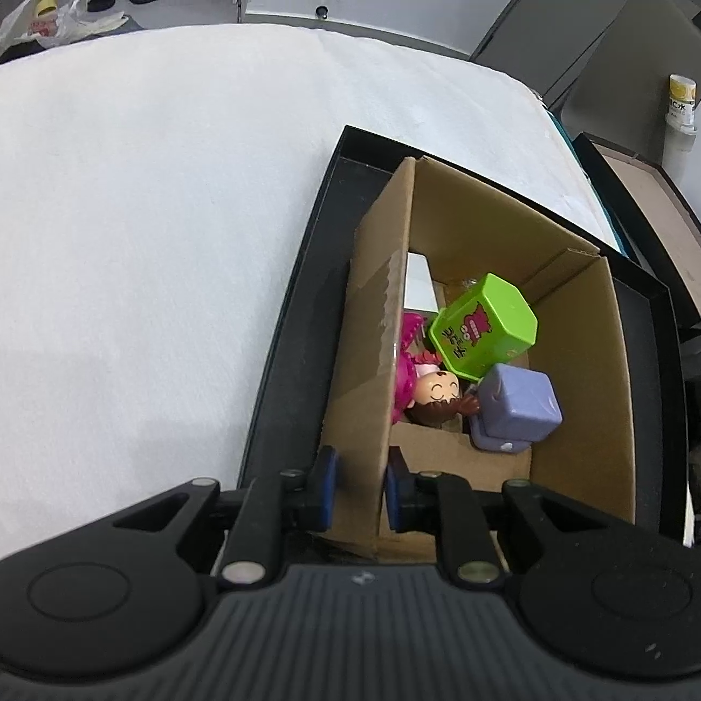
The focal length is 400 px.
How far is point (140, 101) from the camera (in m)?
0.251
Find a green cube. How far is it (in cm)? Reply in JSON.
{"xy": [489, 324], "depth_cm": 20.5}
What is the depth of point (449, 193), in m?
0.202
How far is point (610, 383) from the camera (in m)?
0.195
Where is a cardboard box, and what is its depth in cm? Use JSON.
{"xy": [472, 229], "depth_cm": 22.5}
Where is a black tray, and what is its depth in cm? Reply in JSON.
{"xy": [283, 439], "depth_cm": 21.2}
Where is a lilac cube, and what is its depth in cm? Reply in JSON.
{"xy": [520, 407], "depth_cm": 19.9}
